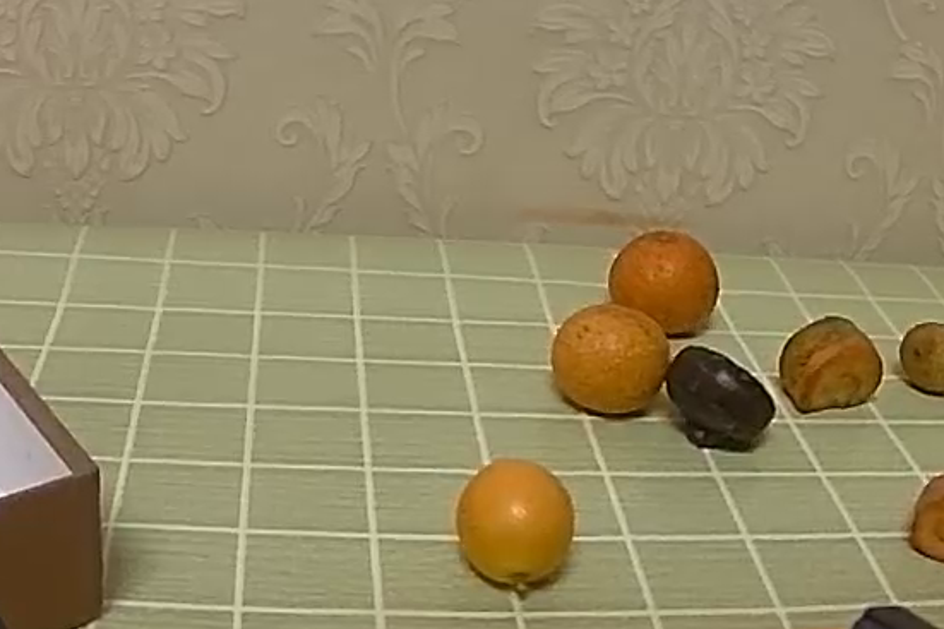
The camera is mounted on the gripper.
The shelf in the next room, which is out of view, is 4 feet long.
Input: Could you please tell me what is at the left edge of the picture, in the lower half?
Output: It is part of a brown box with a white inside.
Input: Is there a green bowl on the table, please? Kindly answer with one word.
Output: No
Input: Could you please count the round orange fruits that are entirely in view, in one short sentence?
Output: There are three round orange fruits entirely in view.
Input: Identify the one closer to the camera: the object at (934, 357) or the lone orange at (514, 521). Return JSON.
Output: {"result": "lone orange"}
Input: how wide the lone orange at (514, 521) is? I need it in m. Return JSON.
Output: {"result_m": 0.03}
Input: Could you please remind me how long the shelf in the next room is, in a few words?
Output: 4 feet long
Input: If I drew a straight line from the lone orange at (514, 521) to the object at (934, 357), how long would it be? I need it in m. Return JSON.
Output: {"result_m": 0.21}
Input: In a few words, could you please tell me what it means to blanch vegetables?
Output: Boil briefly, then cool in ice water
